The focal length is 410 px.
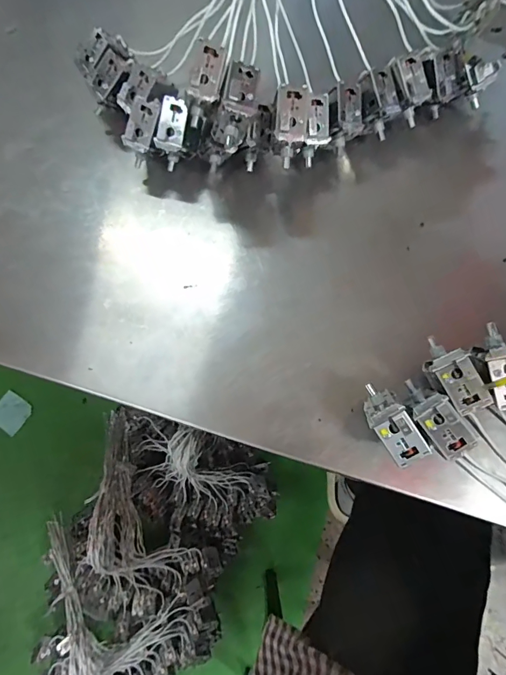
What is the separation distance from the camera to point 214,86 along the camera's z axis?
28.5cm

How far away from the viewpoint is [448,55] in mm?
334

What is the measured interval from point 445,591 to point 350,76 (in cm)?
51.8

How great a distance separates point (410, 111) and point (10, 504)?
1033 millimetres

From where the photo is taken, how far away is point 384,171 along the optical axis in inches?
14.46

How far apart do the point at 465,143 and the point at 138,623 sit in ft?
3.04

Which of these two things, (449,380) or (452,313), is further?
(452,313)

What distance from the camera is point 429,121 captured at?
1.228 feet

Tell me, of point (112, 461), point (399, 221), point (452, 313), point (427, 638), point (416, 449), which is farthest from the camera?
point (112, 461)

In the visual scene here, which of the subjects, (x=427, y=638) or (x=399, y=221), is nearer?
(x=399, y=221)

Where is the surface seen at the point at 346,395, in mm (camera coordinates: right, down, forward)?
(70, 44, 305)

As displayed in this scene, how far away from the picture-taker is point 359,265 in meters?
0.33

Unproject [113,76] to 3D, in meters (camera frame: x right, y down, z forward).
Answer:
(-0.117, -0.219, 0.340)

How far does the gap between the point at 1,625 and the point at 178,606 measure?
15.99 inches

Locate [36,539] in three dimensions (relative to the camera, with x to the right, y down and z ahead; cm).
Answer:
(-47.6, 44.5, 89.4)

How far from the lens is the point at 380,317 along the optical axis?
32.0 cm

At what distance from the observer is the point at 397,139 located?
37.1 centimetres

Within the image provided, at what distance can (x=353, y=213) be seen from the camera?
349mm

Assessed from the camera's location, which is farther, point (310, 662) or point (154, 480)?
point (154, 480)

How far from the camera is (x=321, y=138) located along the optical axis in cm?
33.0

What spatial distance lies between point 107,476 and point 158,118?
0.62 metres

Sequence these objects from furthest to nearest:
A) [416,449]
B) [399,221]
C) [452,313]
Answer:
[399,221], [452,313], [416,449]

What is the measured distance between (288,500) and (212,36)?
0.82 m
